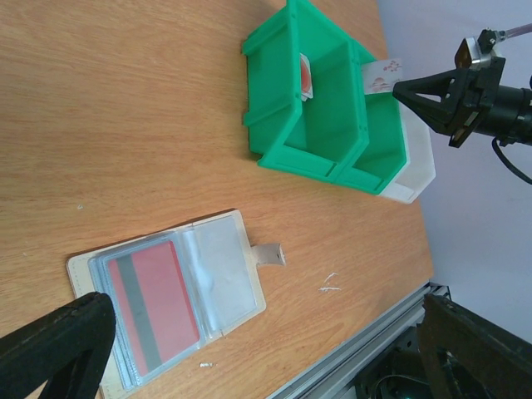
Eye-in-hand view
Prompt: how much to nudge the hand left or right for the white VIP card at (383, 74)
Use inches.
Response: 5.9 in right

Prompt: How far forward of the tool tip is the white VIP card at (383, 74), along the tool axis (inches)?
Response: About 15.0 in

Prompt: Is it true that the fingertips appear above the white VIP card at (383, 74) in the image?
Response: No

